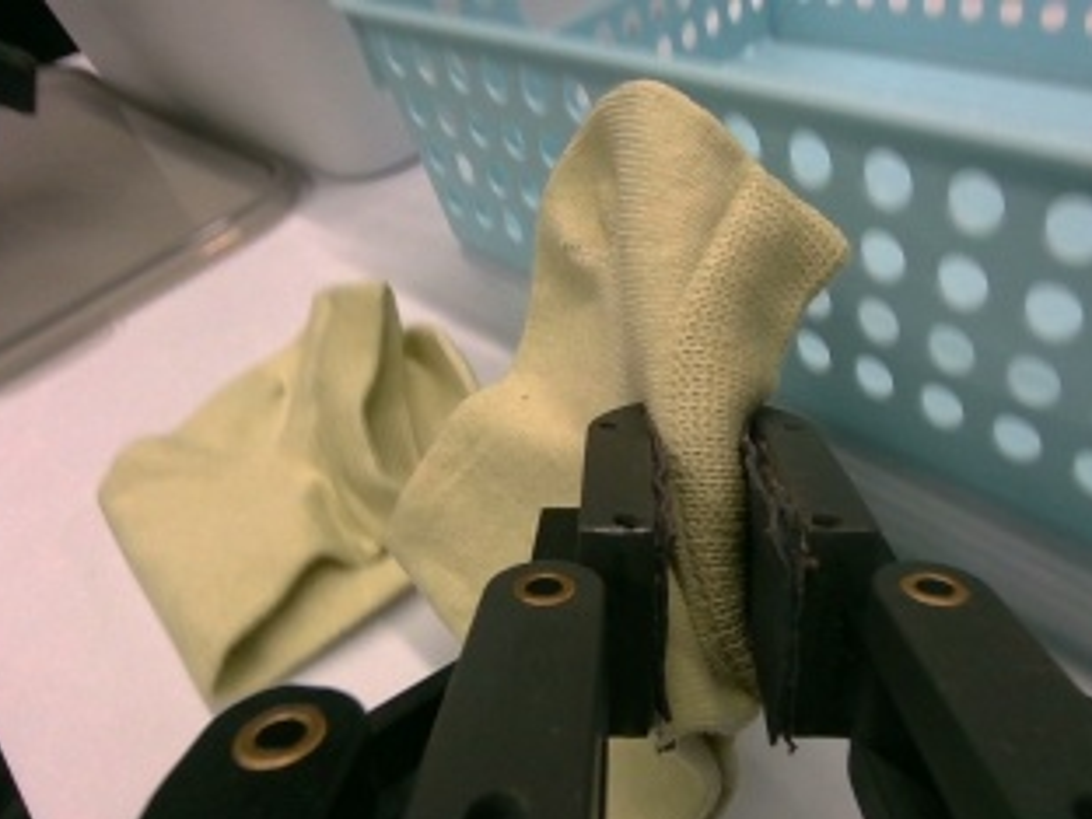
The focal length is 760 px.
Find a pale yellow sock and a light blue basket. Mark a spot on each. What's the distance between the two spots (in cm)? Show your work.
Pale yellow sock: at (250, 498), depth ≈ 18.1 cm
Light blue basket: at (1083, 166), depth ≈ 10.1 cm
Offset across the image ≈ 16.1 cm
Depth offset = 18.1 - 10.1 = 8.0 cm
Distance = √(offset across the image² + depth offset²) = √(16.1² + 8.0²) = 18.0 cm
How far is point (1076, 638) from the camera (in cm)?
13.7
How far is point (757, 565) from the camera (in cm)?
8.8
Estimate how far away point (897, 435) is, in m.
0.165
